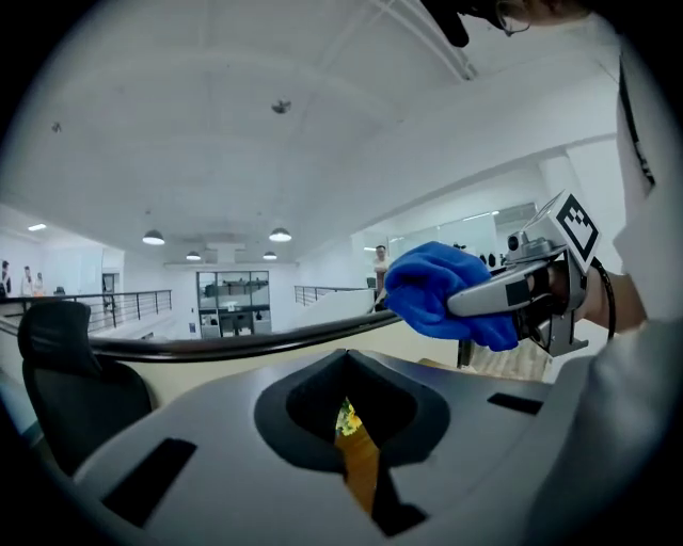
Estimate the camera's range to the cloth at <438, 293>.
0.14 m
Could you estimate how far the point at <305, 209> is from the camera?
4.33 m
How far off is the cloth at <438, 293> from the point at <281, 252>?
6.35 m
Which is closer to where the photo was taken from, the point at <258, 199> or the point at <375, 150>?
the point at <375, 150>
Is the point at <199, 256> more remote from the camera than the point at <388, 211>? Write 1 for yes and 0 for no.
1
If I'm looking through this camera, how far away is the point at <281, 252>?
5.92 m
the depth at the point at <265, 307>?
6.01 m
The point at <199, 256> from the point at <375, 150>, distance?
6.07 m
